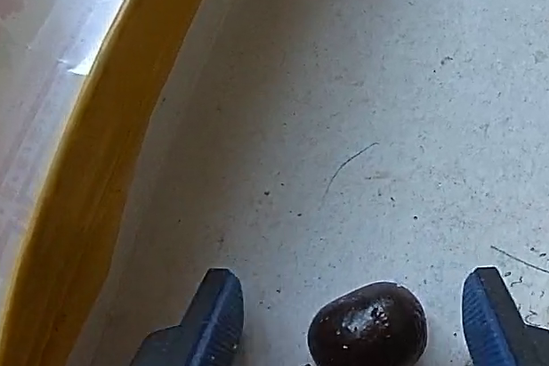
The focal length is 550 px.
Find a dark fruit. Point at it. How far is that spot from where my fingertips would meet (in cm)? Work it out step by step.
Where the fingertips would meet: at (350, 284), depth: about 13.1 cm
Dark fruit: at (367, 332), depth: about 11.3 cm
Ahead = object depth - fingertip depth = 11.3 - 13.1 = -1.8 cm
Right of the fingertips: about 0.4 cm
Down from the fingertips: about 0.6 cm
Straight-line distance = sqrt(ahead^2 + right^2 + down^2) = sqrt((-1.8)^2 + 0.4^2 + 0.6^2) = 1.9 cm
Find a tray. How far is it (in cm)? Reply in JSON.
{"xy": [93, 109], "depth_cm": 9.6}
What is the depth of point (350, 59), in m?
0.15
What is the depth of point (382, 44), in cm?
15.8
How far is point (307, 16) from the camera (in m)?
0.16
